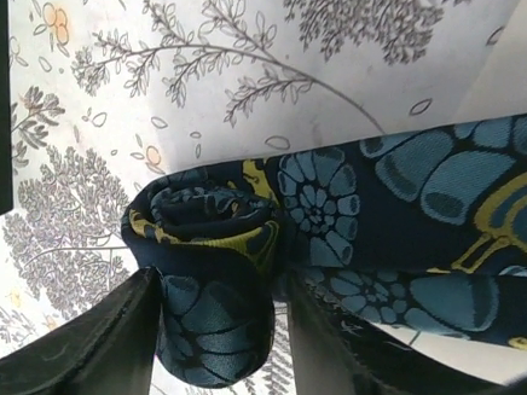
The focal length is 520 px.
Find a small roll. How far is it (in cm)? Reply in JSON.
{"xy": [210, 263], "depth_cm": 12.8}
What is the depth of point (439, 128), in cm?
10.6
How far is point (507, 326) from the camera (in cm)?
11.4
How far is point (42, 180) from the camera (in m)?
0.26
